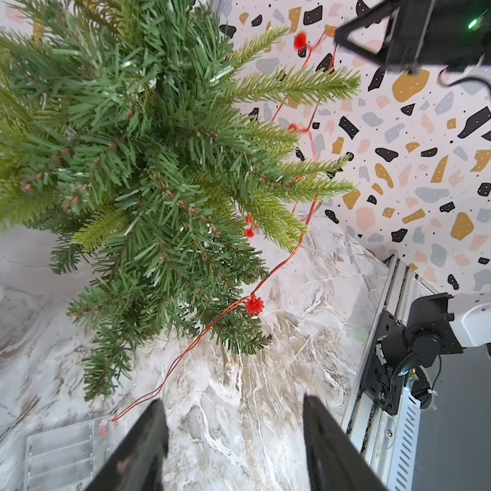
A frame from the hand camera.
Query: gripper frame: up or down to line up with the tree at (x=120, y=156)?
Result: up
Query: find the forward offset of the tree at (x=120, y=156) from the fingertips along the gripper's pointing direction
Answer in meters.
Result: 0.109 meters
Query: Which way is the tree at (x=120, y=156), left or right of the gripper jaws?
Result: left
